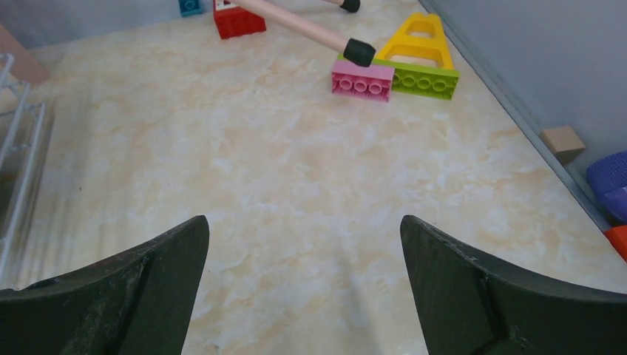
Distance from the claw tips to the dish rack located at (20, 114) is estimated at 16.0 inches.
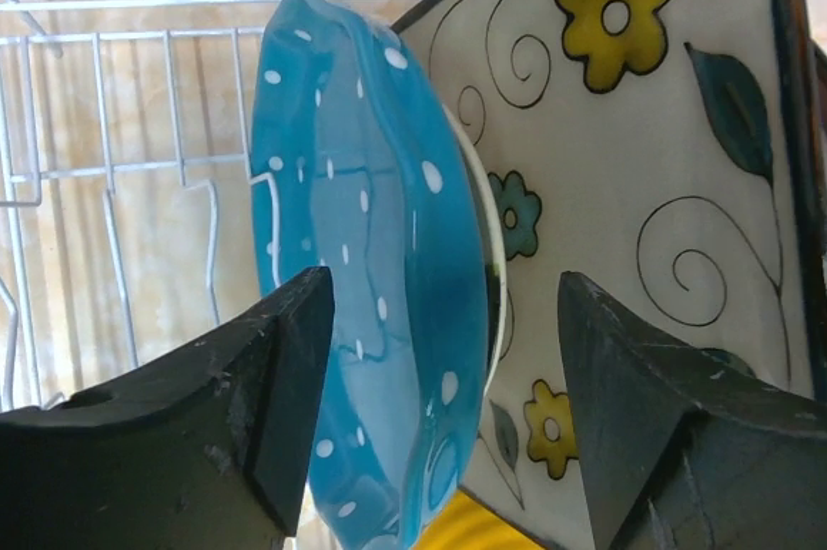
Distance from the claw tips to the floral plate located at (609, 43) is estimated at 3.7 inches.
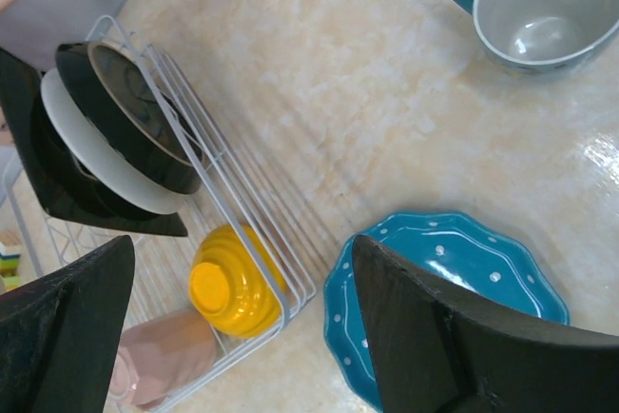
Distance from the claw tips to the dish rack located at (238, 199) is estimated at 13.0 inches.
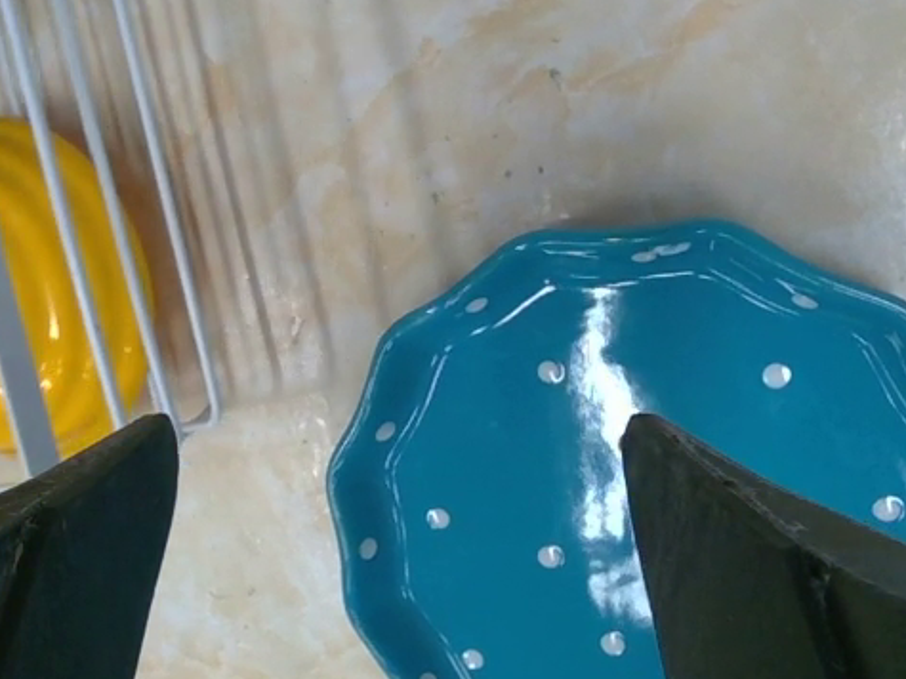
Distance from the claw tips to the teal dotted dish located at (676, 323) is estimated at 4.6 inches.
